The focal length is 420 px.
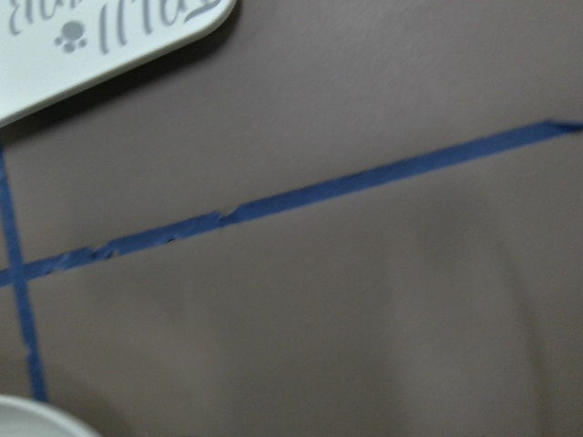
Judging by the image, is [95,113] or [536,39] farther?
[95,113]

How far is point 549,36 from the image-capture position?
0.210 meters

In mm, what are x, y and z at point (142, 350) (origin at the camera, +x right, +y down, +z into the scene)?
(-85, 75, 237)

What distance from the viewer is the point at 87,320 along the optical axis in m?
0.243

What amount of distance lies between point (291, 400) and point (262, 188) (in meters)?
0.115

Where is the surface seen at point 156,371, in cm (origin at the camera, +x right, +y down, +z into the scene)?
(-7.6, 8.7, 23.6)

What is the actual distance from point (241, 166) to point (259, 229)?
0.120ft

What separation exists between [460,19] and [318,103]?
0.278ft

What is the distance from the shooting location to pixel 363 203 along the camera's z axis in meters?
0.220

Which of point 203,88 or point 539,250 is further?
point 203,88

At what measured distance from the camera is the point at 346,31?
227 millimetres

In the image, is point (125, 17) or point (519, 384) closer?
point (519, 384)

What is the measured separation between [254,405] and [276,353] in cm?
3.0

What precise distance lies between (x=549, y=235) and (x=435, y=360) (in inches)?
3.26

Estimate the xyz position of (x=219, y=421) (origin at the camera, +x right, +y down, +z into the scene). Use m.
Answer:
(-0.040, 0.111, 0.229)

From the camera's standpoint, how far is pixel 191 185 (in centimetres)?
23.6

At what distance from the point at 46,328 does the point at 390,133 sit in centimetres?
22.5

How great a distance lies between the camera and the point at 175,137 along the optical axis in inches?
9.38

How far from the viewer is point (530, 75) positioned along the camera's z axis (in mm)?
210

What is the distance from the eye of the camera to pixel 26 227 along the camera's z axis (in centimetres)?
25.0

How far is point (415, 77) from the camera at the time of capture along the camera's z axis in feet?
0.725
